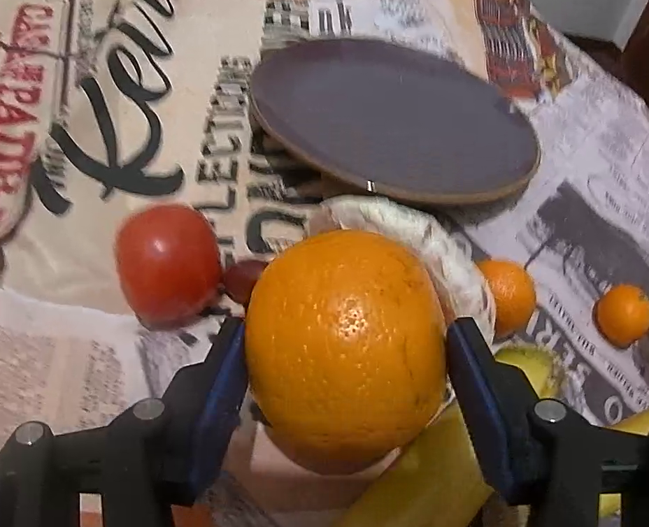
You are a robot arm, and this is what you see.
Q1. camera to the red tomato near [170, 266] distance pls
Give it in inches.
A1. 6 in.

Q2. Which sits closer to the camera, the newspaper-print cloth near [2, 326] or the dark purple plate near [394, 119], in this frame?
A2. The newspaper-print cloth.

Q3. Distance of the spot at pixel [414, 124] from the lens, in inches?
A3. 11 in.

